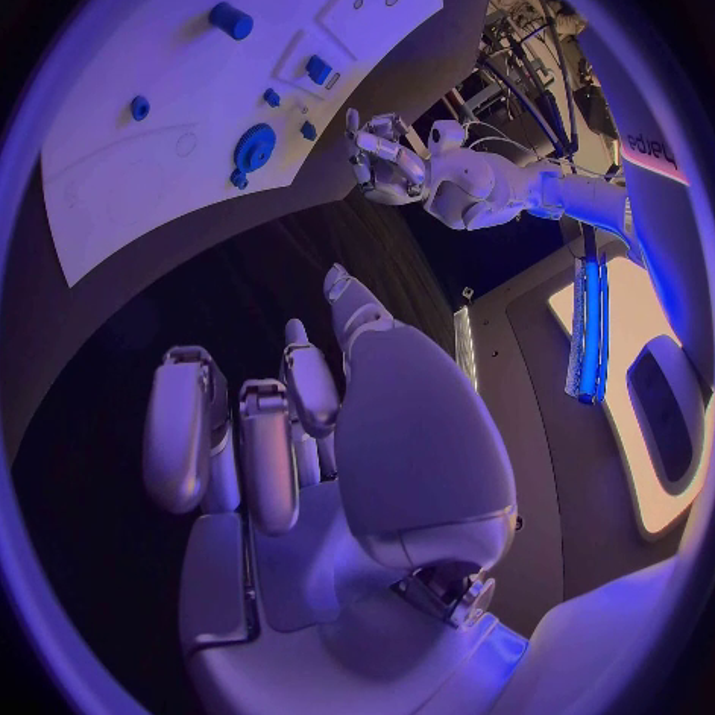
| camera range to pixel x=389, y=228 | 5.9 ft |
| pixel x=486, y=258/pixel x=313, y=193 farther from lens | pixel x=486, y=258 |
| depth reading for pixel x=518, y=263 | 7.0 ft |
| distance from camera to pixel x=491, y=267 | 7.5 ft |
